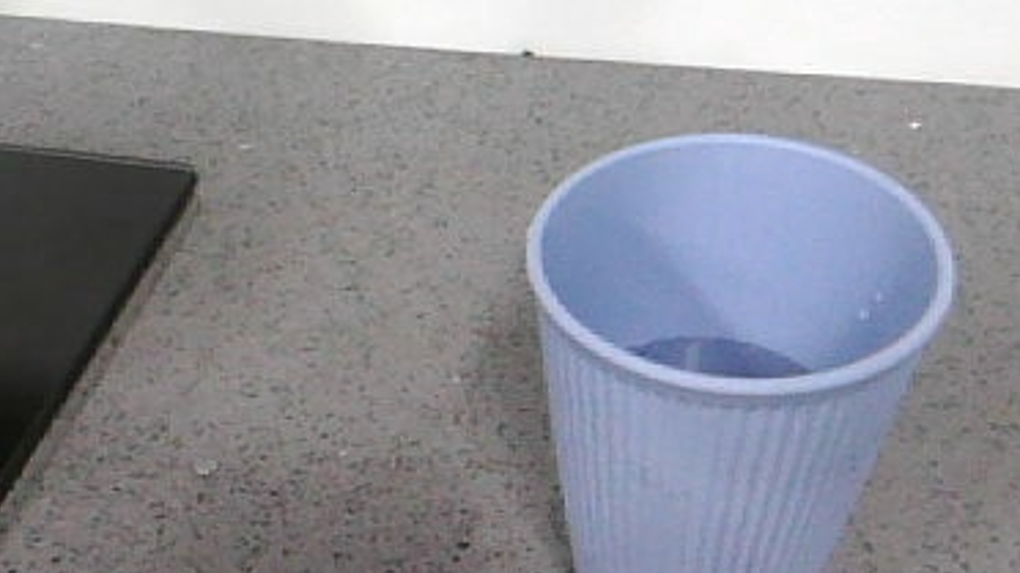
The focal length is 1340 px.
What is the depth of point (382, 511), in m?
0.37
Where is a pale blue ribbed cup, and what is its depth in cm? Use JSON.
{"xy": [758, 259], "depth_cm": 31.4}
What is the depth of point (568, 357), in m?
0.26
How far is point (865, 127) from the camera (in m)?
0.48
